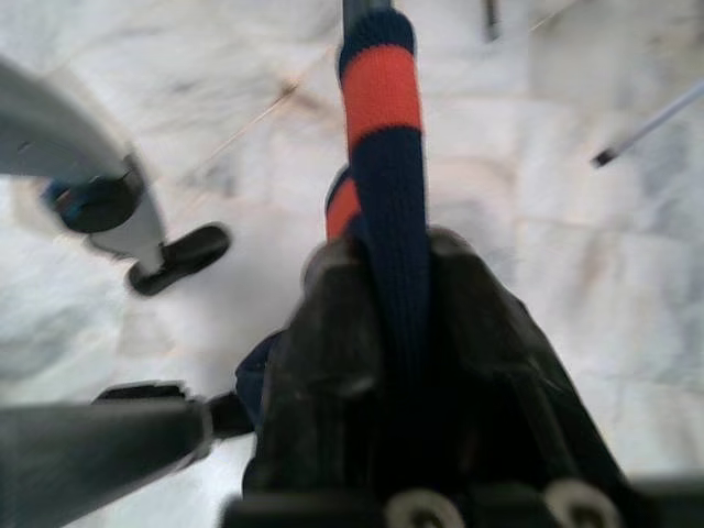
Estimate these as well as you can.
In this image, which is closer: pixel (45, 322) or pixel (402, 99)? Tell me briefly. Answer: Pretty sure it's pixel (402, 99).
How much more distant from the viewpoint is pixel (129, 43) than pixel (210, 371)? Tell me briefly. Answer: I'd say 182 mm.
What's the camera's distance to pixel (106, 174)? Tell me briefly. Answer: 434 mm from the camera.
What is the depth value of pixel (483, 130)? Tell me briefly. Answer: Somewhere near 898 mm.
